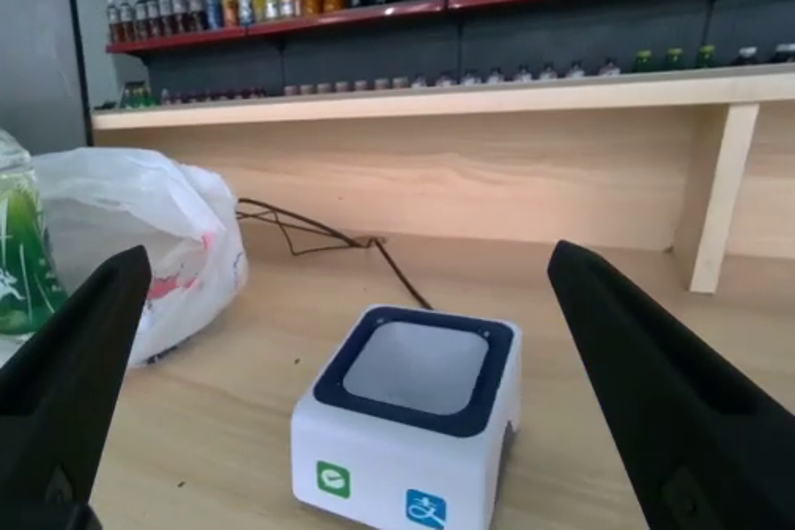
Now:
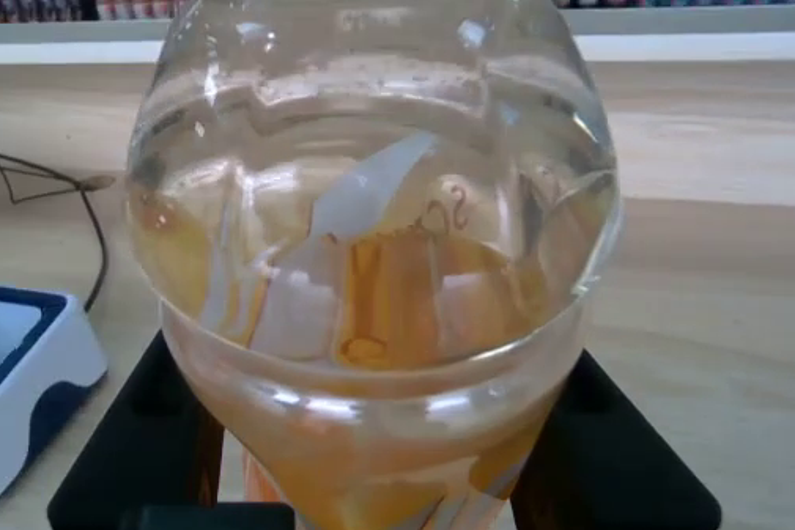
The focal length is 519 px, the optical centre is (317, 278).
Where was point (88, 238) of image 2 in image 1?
[393, 287]
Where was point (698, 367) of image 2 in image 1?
out of view
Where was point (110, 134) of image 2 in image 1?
[394, 193]
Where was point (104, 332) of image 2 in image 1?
hidden
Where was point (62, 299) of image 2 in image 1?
[503, 326]
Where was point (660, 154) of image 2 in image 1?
out of view
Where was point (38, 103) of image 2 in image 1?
[326, 162]
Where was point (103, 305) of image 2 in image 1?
hidden
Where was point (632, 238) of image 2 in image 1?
out of view
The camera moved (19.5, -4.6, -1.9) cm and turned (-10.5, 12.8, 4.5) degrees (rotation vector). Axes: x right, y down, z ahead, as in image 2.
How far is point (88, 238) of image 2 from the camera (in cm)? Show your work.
Same point in image 1: (393, 287)
Lens distortion: small
Corrected for the turn = (393, 287) rotated by (10.5, -12.8, -4.5) degrees = (273, 190)
Parallax in x = 273 − 88 = 185 px
Pixels from centre = 273 − 317 = -44 px
Depth = (focal length × move right − pixels from centre × move ahead) ÷ parallax = (519 × 19.5 − (-44) × (-1.9)) ÷ 185 = (10120.5 − 83.6) ÷ 185 = 10036.9 ÷ 185 = 54.3 cm
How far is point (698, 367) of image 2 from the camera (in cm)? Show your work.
Same point in image 1: out of view, so can't triangulate
Estimated depth ≈ 33.3 cm
